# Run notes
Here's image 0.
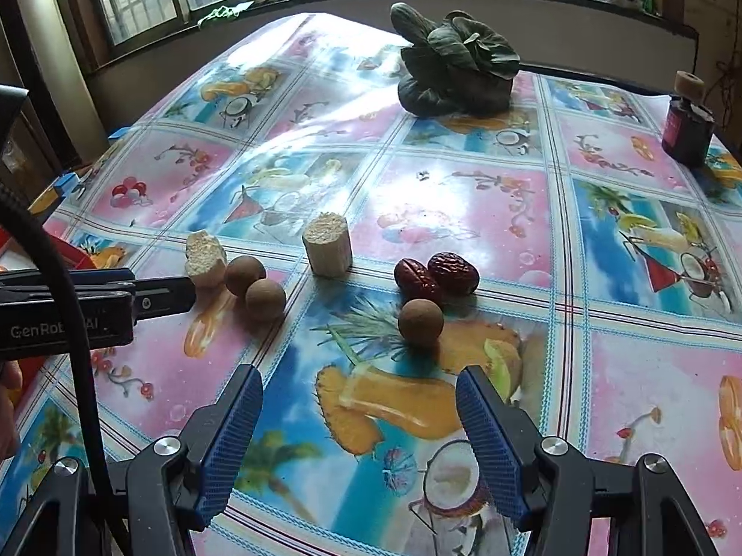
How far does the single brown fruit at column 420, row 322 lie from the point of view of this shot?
Approx. 16.5 centimetres
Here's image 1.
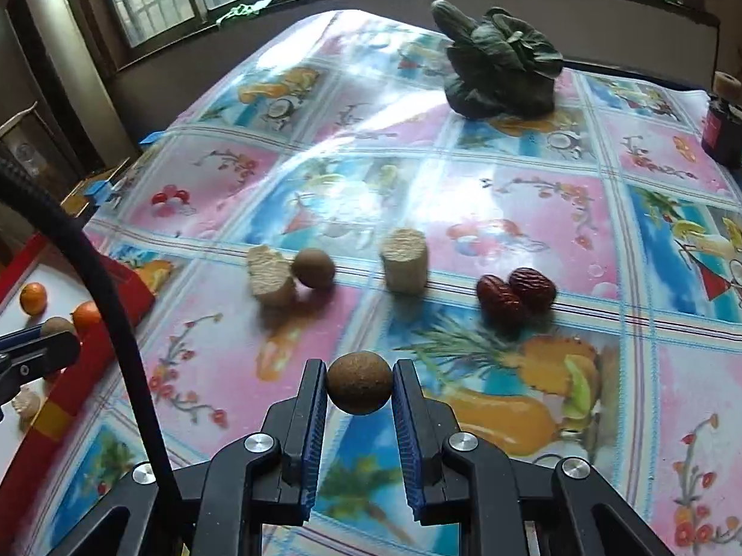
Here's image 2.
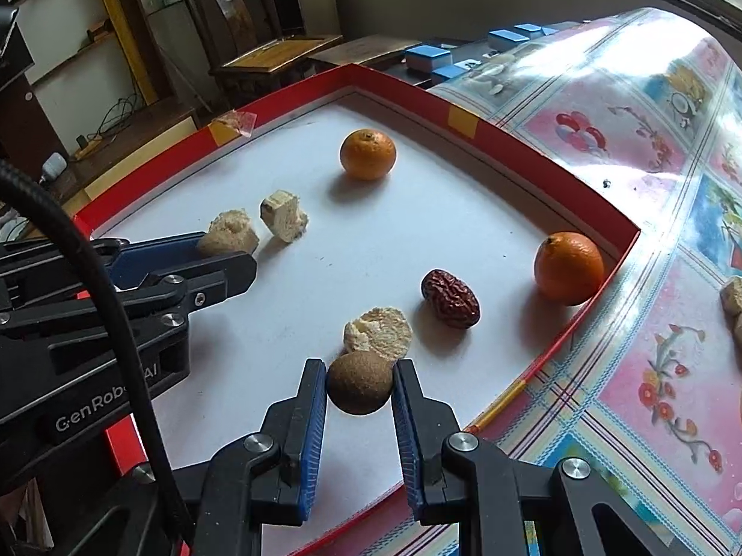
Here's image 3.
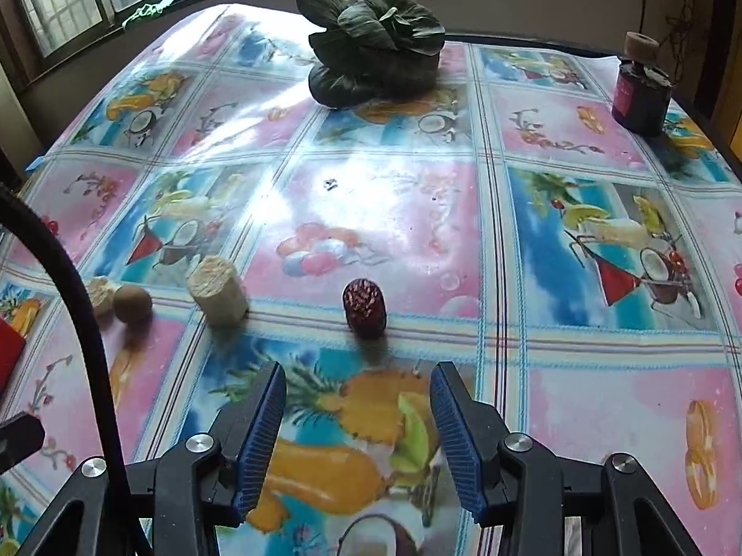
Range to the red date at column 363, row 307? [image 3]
Approx. 16.0 centimetres
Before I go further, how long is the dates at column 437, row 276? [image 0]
Approx. 2.9 centimetres
